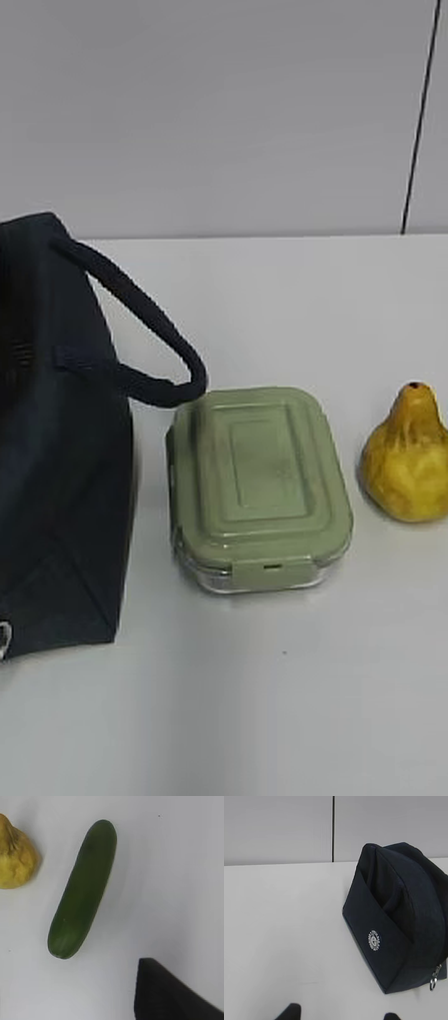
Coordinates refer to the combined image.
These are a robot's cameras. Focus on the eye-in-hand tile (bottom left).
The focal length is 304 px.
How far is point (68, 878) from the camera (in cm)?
38.7
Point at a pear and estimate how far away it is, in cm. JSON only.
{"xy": [6, 854], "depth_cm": 32.8}
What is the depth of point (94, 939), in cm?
36.6
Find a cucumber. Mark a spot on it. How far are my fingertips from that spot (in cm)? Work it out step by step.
Where the fingertips would meet: pixel (66, 981), depth ≈ 12.1 cm
Cucumber: pixel (83, 886), depth ≈ 34.3 cm
Forward = object depth - fingertip depth = 34.3 - 12.1 = 22.2 cm
Right of the fingertips ≈ 1.7 cm
Down from the fingertips ≈ -6.0 cm
Distance = √(forward² + right² + down²) = √(22.2² + 1.7² + (-6.0)²) = 23.1 cm
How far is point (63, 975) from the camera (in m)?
0.36
